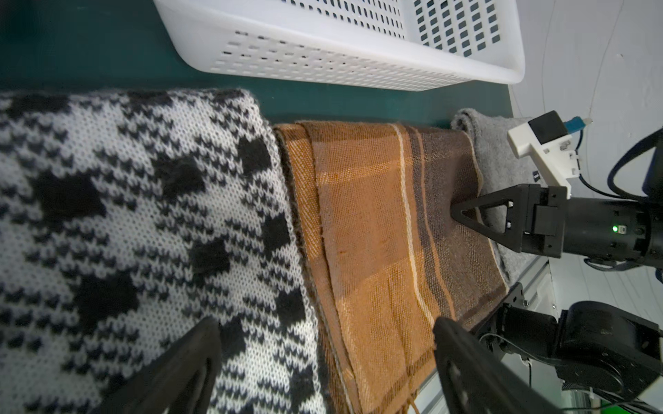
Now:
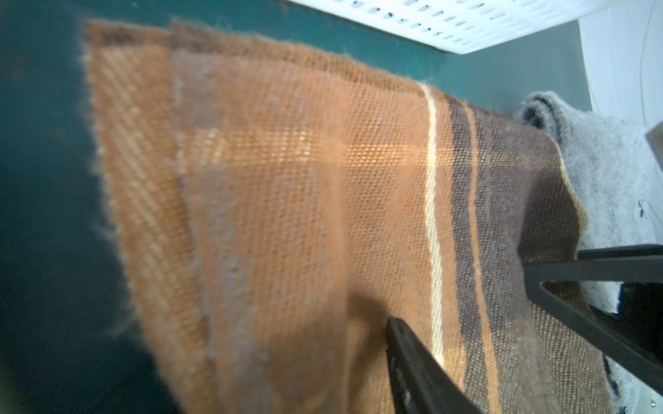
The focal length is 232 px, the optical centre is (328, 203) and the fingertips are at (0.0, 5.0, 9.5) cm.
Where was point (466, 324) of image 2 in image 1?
[423, 240]
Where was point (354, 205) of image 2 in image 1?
[373, 191]
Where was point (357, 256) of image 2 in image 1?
[376, 213]
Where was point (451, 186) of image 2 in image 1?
[412, 175]
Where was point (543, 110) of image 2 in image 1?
[466, 120]
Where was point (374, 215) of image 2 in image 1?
[380, 194]
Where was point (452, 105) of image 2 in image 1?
[410, 134]
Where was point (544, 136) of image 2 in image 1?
[463, 137]
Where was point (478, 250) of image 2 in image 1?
[426, 205]
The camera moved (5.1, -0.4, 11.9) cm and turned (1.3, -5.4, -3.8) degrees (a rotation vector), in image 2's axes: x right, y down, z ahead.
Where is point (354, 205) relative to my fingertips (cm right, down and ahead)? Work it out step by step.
Match in image 1: (373, 191)
Lens distortion: small
Corrected for the turn = (373, 191) rotated by (-1.3, 5.4, 3.8) degrees = (397, 200)
Disparity in x = 397 - 354 = 43 px
Pixels from centre = 397 - 328 = 69 px
Depth = (focal length * move right - pixels from centre * move ahead) / disparity = (232 * 5.1 - 69 * 11.9) / 43 = (1183.2 - 821.1) / 43 = 362.1 / 43 = 8.4 cm
Right of the camera = (x - centre x) * depth / focal length = (354 - 328) * 8.4 / 232 = 0.9 cm
Down from the camera = (y - centre y) * depth / focal length = (205 - 203) * 8.4 / 232 = 0.1 cm
Offset = (right, down, depth) - fingertips = (0.9, 0.1, 8.4) - (0.0, 5.0, 9.5) = (0.9, -4.9, -1.1) cm
Between the fingers? no
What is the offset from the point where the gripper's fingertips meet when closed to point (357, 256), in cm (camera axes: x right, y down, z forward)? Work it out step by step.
Match in image 1: (376, 213)
Lens distortion: small
Corrected for the turn = (376, 213) rotated by (-1.3, 5.4, 3.8) degrees = (398, 223)
Disparity in x = 398 - 357 = 41 px
Pixels from centre = 398 - 328 = 70 px
Depth = (focal length * move right - pixels from centre * move ahead) / disparity = (232 * 5.1 - 70 * 11.9) / 41 = (1183.2 - 833) / 41 = 350.2 / 41 = 8.5 cm
Right of the camera = (x - centre x) * depth / focal length = (357 - 328) * 8.5 / 232 = 1.1 cm
Down from the camera = (y - centre y) * depth / focal length = (256 - 203) * 8.5 / 232 = 1.9 cm
Offset = (right, down, depth) - fingertips = (1.1, 1.9, 8.5) - (0.0, 5.0, 9.5) = (1.1, -3.1, -1.0) cm
Between the fingers? no
